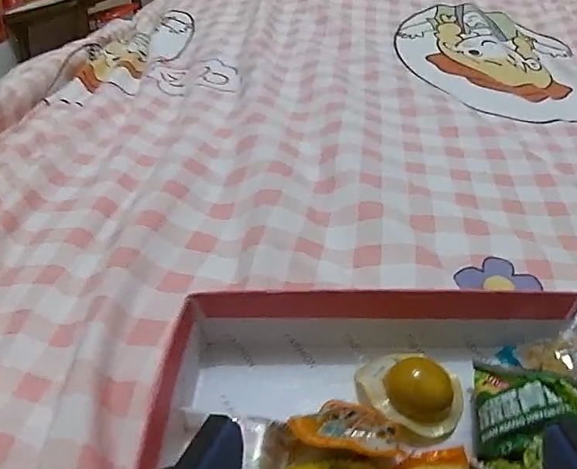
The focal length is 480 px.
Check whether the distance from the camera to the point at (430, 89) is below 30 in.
yes
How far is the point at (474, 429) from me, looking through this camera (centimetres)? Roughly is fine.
That's 16 cm.
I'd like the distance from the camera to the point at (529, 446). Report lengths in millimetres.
135 mm.
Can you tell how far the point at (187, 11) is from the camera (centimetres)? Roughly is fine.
Roughly 70 cm from the viewpoint.
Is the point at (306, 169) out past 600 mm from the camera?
no
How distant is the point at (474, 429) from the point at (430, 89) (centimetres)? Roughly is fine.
They're about 40 cm apart.
